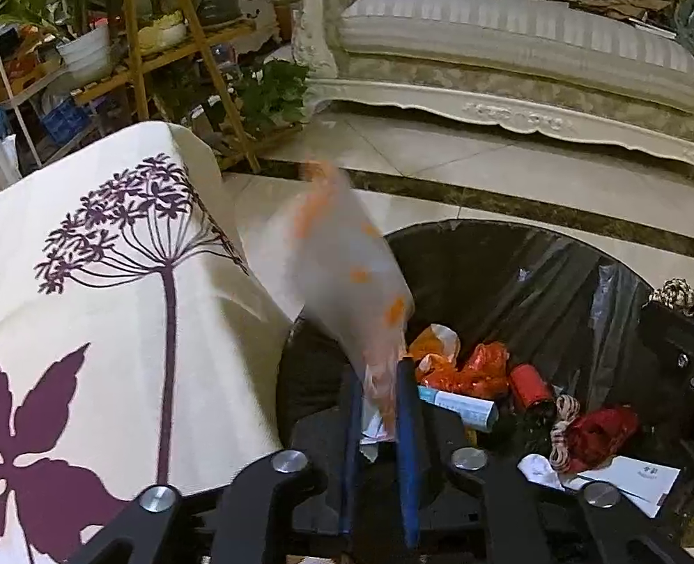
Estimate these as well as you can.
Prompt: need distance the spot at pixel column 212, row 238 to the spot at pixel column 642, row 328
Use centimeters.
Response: 21.6 cm

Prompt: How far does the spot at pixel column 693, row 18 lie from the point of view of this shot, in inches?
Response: 35.8 in

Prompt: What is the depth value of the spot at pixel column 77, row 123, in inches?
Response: 44.5 in

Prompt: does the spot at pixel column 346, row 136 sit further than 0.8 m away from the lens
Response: yes

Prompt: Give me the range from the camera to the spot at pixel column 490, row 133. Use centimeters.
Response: 142.5 cm

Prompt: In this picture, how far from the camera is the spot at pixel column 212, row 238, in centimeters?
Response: 23.0 cm

